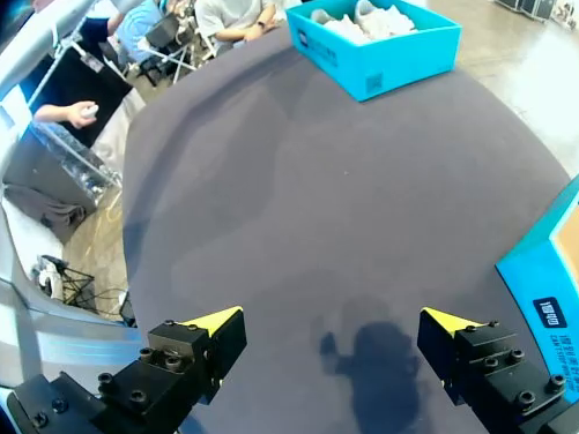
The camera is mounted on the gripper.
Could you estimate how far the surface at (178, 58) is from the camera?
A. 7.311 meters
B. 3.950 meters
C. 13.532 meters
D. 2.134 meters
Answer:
D
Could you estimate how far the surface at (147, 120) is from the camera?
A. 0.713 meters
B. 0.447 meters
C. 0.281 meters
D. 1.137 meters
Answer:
A
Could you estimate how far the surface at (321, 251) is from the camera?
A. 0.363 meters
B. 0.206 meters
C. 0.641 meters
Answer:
A
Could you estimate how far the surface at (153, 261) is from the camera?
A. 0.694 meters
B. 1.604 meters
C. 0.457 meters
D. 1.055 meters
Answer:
C
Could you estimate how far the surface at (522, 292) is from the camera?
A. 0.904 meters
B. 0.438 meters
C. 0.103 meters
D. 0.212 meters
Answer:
D
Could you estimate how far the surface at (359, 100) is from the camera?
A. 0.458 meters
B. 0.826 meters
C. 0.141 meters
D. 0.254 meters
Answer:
A
